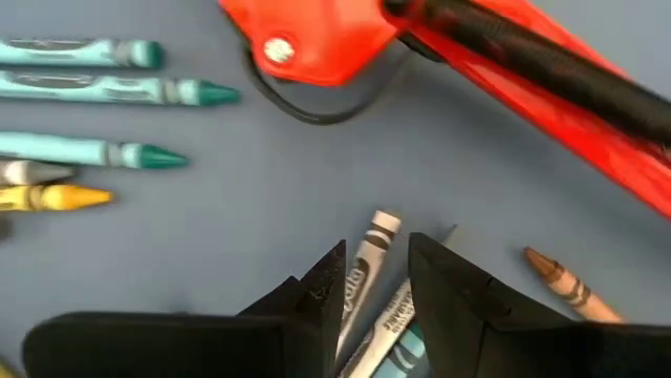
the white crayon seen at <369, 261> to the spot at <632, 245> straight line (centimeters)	9
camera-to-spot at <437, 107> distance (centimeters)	12
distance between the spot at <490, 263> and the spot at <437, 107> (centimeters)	6
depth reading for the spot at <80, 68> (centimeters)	11
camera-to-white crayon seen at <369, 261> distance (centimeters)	11
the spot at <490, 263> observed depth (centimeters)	12
